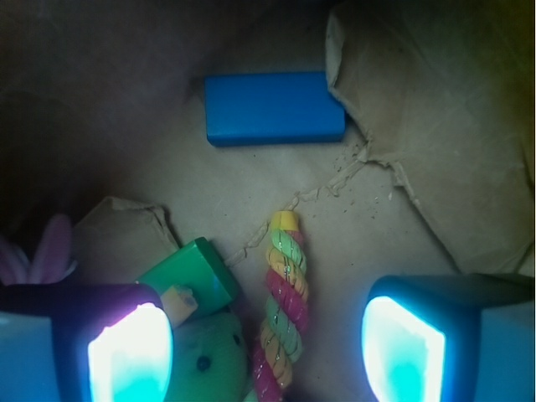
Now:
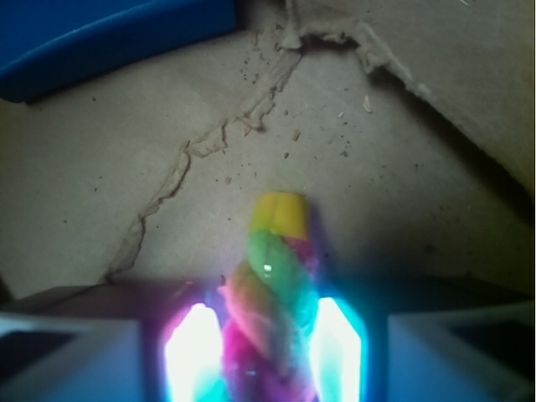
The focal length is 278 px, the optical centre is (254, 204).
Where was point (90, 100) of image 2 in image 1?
[252, 156]
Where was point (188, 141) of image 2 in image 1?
[299, 192]
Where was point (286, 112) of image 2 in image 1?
[350, 190]
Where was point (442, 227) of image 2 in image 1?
[411, 264]
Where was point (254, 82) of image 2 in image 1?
[338, 171]
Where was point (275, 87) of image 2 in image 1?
[348, 176]
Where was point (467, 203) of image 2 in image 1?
[426, 256]
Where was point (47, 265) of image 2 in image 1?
[210, 235]
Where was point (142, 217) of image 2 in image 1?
[268, 223]
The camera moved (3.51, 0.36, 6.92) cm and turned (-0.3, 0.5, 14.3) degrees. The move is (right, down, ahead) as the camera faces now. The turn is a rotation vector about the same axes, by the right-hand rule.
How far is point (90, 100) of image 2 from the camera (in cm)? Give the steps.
In image 1: (252, 156)
Lens distortion: too large to triangulate
Depth ≈ 7.1 cm
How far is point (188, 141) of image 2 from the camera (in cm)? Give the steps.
In image 1: (299, 192)
Lens distortion: small
With the camera's turn undone = (299, 192) rotated by (0.3, -0.5, -14.3) degrees = (292, 180)
Parallax in x = 292 − 188 = 104 px
Pixels from centre = 292 − 254 = 38 px
Depth = (focal length × move right − pixels from centre × move ahead) / parallax = (278 × 3.51 − 38 × 6.92) / 104 = (975.78 − 262.96) / 104 = 712.82 / 104 = 6.9 cm
